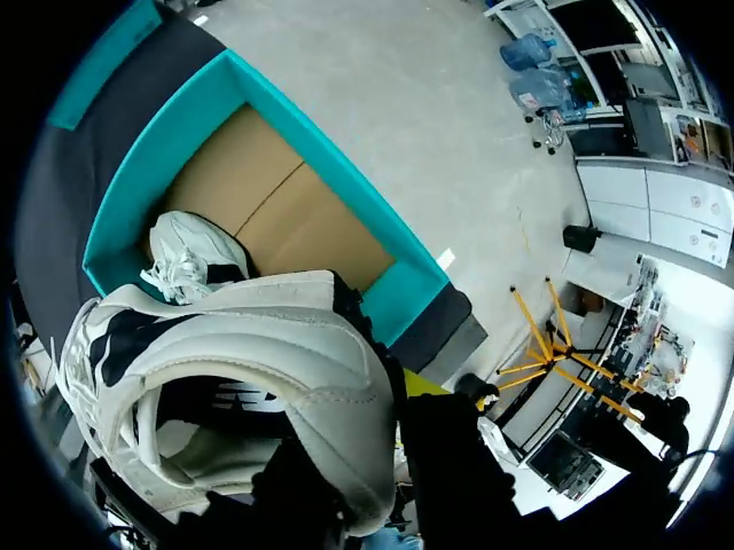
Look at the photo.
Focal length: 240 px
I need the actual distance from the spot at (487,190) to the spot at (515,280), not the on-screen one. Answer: ~71.4 centimetres
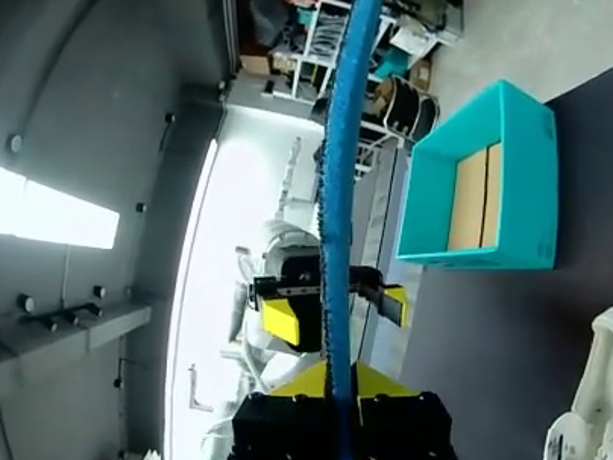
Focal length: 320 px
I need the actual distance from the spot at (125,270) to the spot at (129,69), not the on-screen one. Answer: ~282.4 centimetres
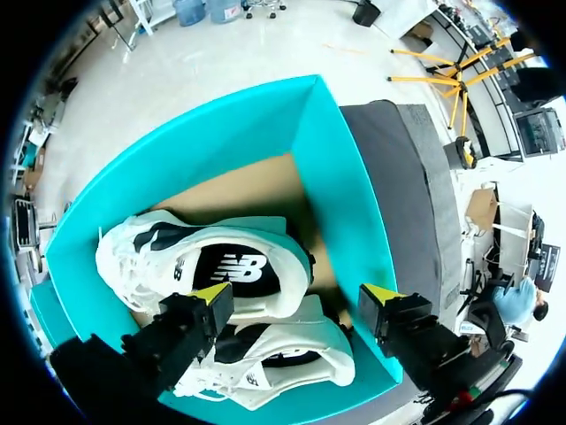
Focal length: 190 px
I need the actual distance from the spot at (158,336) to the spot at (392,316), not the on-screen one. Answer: ~9.8 centimetres
